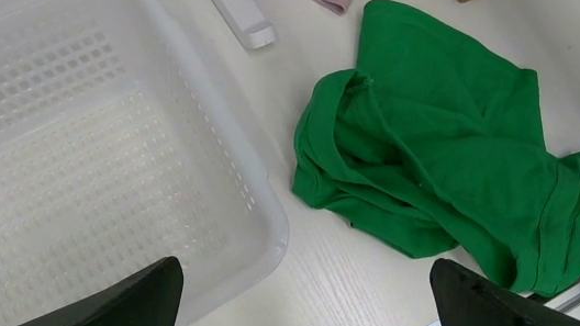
Check whether the white basket seen at x=73, y=167 sits less than 10 centimetres away from the jaw tips. (Y/N) -> N
Which way is the crumpled green garment seen at x=446, y=178 from the fingertips, left or right, and how far? (in cm) A rough figure will do. -> right: 12 centimetres
what's the forward distance to the crumpled green garment seen at x=446, y=178 from the fingertips along the tool axis
(in cm) A rough figure will do. -> 20 centimetres
